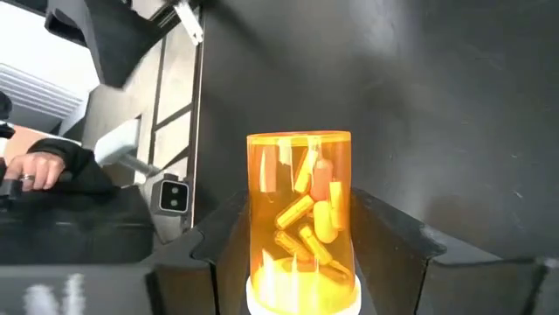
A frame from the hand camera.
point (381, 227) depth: 7.6 centimetres
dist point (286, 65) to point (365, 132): 16.1 centimetres
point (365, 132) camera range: 28.3 centimetres
